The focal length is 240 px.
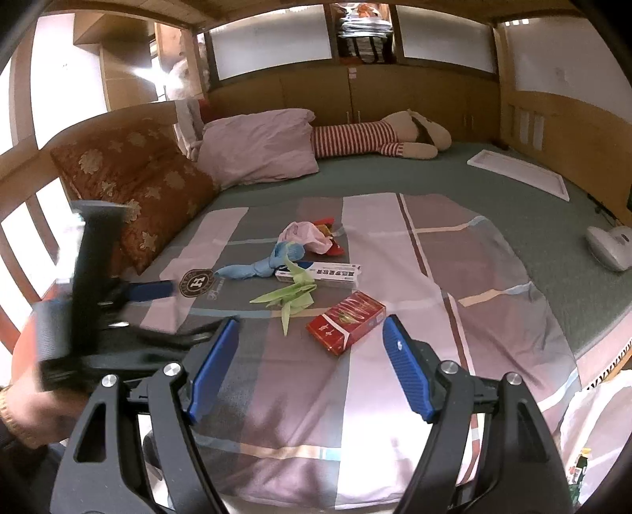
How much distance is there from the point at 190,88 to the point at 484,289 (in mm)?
1607

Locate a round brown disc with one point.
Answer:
(196, 282)

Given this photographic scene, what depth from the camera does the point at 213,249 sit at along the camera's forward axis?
528 mm

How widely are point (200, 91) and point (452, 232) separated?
1.45 meters

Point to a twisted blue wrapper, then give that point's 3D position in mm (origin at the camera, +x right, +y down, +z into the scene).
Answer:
(261, 265), at (-90, 14, 417)

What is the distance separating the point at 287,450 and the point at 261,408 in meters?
0.06

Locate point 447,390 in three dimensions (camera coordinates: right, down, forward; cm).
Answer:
(4.5, 4.4, 6.3)

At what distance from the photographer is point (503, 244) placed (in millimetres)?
382

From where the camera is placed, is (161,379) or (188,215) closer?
(161,379)

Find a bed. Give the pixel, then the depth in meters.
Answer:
(514, 206), 0.516 meters

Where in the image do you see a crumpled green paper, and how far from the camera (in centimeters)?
[290, 297], 36.7 centimeters

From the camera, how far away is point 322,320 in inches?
12.10

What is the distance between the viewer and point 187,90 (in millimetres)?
1041

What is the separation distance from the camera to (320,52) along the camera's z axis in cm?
103.5

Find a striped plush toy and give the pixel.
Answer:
[379, 138]

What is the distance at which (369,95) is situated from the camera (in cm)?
112.4

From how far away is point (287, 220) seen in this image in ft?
1.93

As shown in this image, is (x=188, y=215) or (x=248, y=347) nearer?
(x=248, y=347)

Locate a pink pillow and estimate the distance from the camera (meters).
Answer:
(257, 146), 0.859 meters

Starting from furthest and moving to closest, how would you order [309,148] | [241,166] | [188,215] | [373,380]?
[309,148]
[241,166]
[188,215]
[373,380]

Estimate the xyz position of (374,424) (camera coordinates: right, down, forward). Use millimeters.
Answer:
(64, 175, 205)

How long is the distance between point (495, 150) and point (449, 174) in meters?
0.69

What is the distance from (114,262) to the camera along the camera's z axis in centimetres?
45.5
